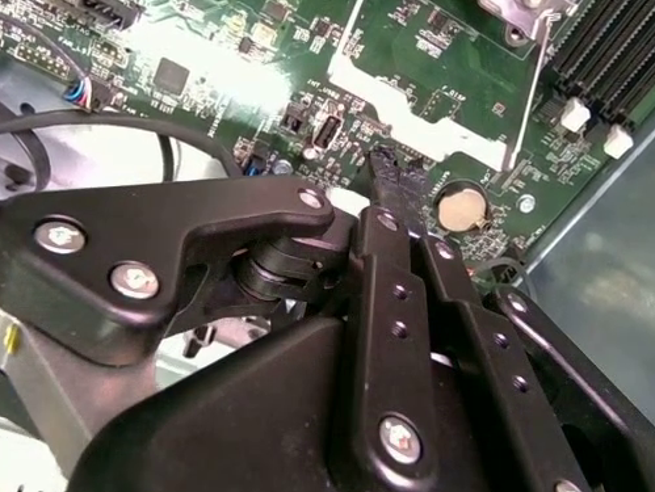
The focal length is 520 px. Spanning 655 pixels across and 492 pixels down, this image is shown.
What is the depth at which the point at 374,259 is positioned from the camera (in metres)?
0.100

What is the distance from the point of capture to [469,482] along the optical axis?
72 mm

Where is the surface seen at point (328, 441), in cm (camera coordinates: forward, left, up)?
(6.7, 0.0, -2.5)

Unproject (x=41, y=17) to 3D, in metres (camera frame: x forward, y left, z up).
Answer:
(0.178, 0.099, 0.079)

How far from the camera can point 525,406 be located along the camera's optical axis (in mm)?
80

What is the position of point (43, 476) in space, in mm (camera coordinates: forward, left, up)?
(184, 98, -80)

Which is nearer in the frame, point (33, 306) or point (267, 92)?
point (33, 306)

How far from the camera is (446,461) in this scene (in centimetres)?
7.3

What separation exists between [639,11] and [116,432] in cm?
19.6

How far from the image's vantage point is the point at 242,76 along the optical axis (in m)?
0.187

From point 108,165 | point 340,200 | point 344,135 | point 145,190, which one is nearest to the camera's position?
point 145,190

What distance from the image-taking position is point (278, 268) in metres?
0.111

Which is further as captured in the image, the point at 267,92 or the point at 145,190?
the point at 267,92

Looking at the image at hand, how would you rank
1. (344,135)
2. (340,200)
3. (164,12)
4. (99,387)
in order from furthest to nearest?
1. (344,135)
2. (164,12)
3. (340,200)
4. (99,387)

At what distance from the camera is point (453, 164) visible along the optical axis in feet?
0.671

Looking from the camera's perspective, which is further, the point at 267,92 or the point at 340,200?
the point at 267,92

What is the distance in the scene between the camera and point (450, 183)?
0.684 feet

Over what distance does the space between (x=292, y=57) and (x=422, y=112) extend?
0.052 m

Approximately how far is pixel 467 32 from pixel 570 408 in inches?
5.11

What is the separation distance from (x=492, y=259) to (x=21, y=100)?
8.11 inches

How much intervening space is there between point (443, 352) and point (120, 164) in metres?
0.173

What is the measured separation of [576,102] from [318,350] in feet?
0.467

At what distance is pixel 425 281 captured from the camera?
115 millimetres
